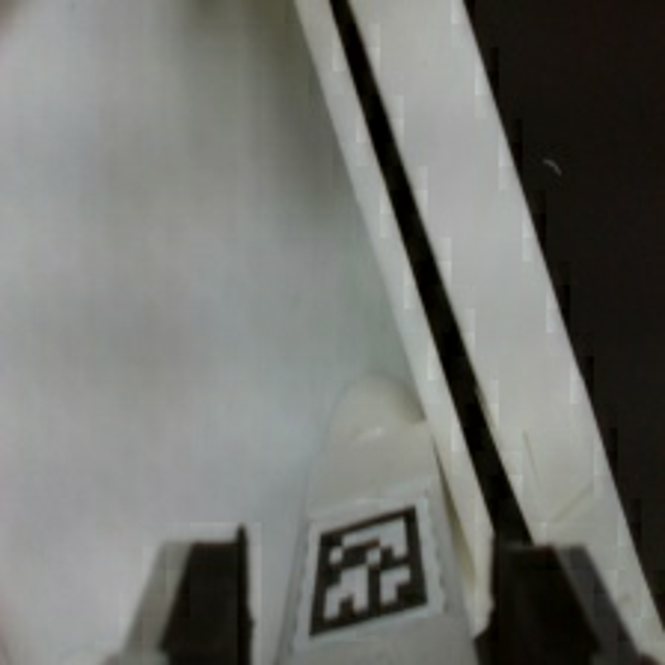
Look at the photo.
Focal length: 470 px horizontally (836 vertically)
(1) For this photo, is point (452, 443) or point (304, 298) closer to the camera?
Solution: point (452, 443)
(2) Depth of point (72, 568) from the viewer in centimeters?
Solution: 15.7 cm
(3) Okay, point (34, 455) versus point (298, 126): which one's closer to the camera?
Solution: point (298, 126)
